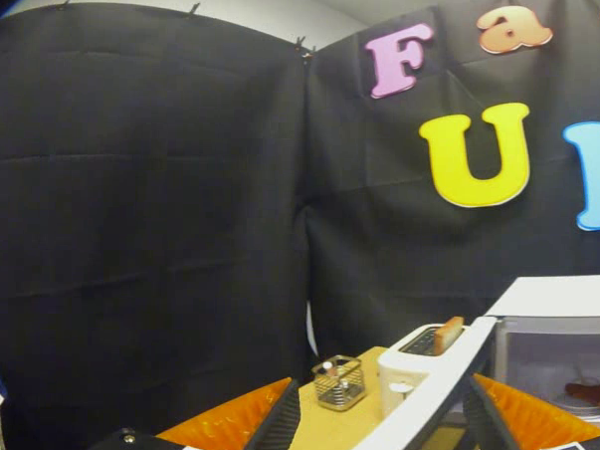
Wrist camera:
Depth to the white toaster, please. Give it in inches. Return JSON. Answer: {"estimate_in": 15.8}
